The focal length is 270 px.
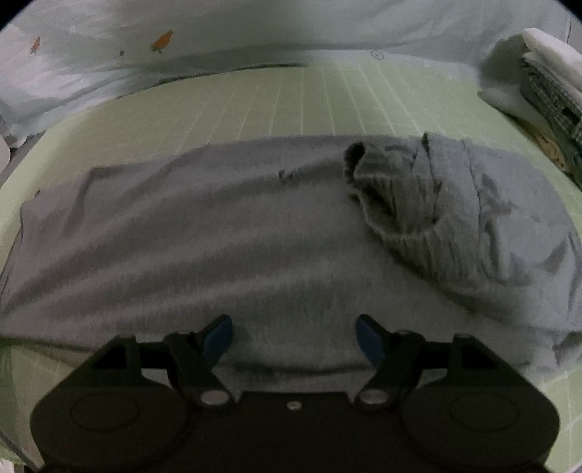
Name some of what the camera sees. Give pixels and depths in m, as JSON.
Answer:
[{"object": "pale green gridded mat", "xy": [291, 106], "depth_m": 0.344}, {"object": "carrot-print sheet", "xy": [160, 40], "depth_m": 0.370}]

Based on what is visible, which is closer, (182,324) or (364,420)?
(364,420)

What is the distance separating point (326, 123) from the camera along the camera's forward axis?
311 millimetres

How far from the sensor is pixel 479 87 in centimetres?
43.9

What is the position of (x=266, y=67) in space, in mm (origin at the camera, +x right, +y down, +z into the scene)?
(-65, -377, 460)

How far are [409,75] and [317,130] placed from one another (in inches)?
12.74

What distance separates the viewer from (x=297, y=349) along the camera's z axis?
0.506 feet

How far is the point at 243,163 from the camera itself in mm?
255

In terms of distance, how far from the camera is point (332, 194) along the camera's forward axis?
22.6 centimetres

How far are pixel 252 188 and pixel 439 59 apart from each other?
56.5 centimetres

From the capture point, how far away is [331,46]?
432 millimetres

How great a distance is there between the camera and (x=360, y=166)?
0.190 m

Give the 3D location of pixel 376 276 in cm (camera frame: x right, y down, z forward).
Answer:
(5.4, 1.8, 17.9)

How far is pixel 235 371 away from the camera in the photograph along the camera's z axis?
0.490ft

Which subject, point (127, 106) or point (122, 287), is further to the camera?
point (127, 106)

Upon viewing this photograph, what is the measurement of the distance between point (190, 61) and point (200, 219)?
45.7 cm

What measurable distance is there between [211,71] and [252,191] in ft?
1.408

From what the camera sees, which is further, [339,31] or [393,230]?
[339,31]
